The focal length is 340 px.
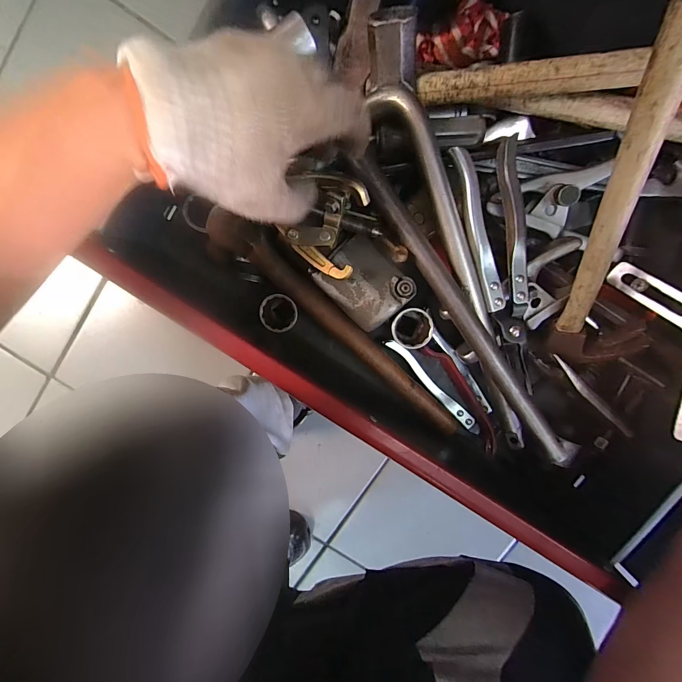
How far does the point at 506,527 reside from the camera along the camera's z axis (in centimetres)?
30.1

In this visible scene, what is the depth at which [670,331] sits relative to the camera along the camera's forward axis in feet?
1.15

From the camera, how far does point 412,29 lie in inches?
10.87

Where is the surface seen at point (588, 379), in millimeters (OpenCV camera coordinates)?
(275, 43, 380)

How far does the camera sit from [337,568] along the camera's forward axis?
66.8 cm

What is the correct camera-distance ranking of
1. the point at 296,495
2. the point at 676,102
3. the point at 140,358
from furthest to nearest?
the point at 296,495 > the point at 140,358 > the point at 676,102

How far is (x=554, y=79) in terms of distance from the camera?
0.932 feet

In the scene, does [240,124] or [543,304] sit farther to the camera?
[543,304]

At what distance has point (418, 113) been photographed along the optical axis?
294 mm

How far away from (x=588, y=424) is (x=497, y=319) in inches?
7.04

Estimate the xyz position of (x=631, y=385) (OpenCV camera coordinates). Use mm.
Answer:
(344, 53, 407)

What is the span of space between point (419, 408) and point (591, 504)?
23.7 centimetres

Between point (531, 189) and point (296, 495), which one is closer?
point (531, 189)

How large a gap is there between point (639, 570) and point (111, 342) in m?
0.80

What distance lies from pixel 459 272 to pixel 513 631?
0.34 meters

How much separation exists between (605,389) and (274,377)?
0.38m

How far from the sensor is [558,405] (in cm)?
39.8

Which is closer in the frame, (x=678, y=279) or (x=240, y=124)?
(x=240, y=124)

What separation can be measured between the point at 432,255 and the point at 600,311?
209 millimetres

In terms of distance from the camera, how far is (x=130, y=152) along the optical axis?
0.610 ft

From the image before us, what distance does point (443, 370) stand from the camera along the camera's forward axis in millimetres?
428

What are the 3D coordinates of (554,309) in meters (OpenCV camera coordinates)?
(0.216, -0.032, 0.348)

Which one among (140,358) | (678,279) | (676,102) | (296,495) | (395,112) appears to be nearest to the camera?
(676,102)
